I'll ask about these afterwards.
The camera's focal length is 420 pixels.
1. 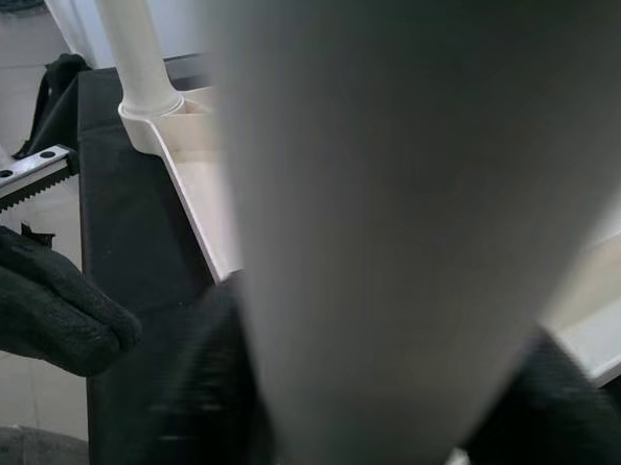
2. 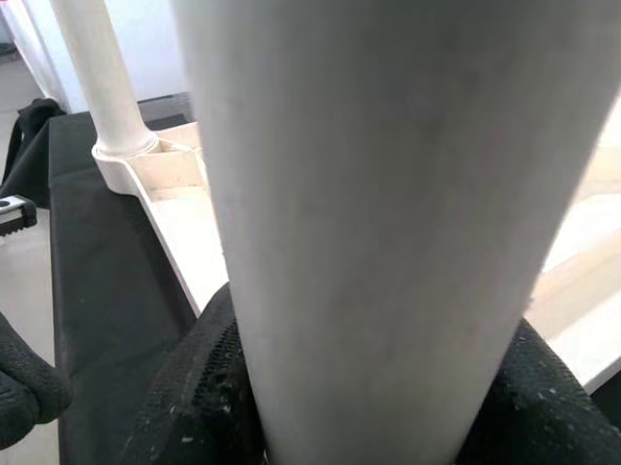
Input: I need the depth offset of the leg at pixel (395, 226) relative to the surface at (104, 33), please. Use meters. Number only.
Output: -0.268
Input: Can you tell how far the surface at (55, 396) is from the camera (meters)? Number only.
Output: 0.136
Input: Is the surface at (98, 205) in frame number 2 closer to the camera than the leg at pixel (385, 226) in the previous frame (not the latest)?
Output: No.
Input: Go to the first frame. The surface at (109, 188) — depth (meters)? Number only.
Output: 0.352
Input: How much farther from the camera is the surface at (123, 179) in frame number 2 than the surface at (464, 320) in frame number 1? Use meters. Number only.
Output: 0.300
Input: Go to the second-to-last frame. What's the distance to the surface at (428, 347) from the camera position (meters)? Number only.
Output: 0.057
